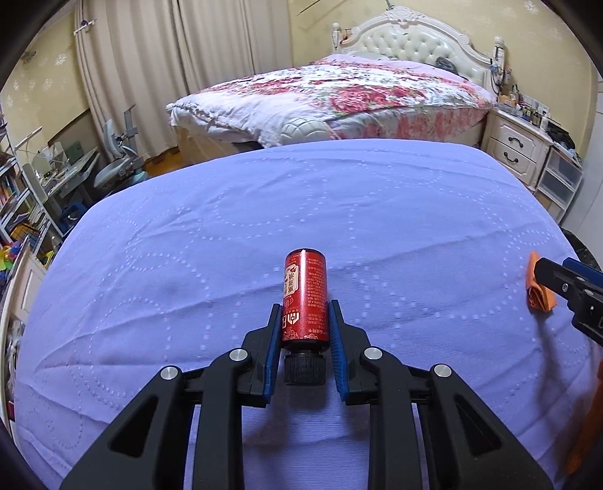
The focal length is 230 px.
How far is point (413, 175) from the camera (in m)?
0.226
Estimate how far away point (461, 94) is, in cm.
76.8
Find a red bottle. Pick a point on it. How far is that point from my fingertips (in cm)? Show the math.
Where the fingertips would meet: at (304, 313), depth ≈ 13.1 cm
Red bottle: at (304, 302), depth ≈ 10.4 cm
Ahead = object depth − fingertip depth = 10.4 − 13.1 = -2.7 cm
Right of the fingertips ≈ 0.0 cm
Down from the fingertips ≈ -1.2 cm
Distance = √(ahead² + right² + down²) = √((-2.7)² + 0.0² + (-1.2)²) = 3.0 cm
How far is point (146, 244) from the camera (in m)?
0.199
